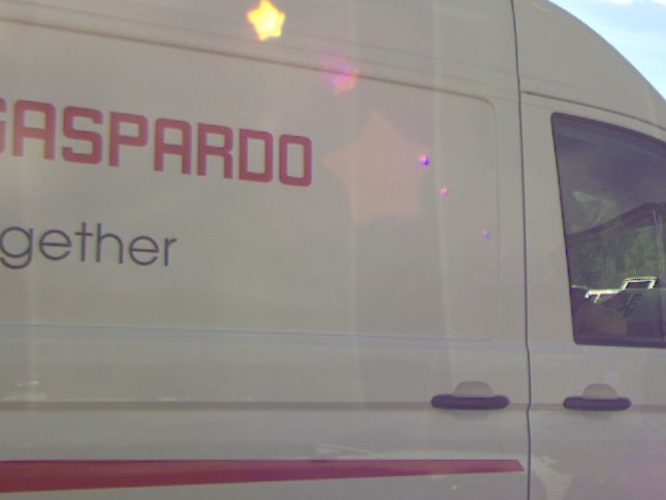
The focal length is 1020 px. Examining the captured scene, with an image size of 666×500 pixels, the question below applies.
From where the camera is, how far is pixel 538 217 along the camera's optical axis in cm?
317

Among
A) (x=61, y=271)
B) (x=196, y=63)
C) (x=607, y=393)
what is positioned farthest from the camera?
(x=607, y=393)

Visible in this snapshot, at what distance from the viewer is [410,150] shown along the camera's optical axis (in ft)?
10.5

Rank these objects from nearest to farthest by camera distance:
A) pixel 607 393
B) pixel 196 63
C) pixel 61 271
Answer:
pixel 61 271 < pixel 196 63 < pixel 607 393

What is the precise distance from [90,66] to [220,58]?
32cm

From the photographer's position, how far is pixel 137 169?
2769 mm

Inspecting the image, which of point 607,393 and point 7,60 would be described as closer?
point 7,60

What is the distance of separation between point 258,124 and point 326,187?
0.24 metres

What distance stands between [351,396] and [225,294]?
429 millimetres

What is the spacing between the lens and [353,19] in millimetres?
3041

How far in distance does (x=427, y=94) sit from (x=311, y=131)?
1.22 ft

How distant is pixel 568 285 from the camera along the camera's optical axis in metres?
2.93

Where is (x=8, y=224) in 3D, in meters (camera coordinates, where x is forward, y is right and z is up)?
(2.66, -0.75, 0.05)

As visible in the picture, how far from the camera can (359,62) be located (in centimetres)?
301

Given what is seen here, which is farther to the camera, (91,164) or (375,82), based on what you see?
(375,82)

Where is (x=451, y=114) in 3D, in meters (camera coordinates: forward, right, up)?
(3.09, 0.36, 0.40)

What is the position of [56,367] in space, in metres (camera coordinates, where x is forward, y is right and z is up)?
(2.63, -0.64, -0.27)

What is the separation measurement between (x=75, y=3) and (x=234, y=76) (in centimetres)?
41

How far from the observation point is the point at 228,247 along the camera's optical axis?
110 inches

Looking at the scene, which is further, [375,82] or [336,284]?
[375,82]

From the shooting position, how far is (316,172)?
2993mm

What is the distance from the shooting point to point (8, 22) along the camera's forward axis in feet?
8.92

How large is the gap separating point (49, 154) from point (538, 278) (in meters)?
1.44
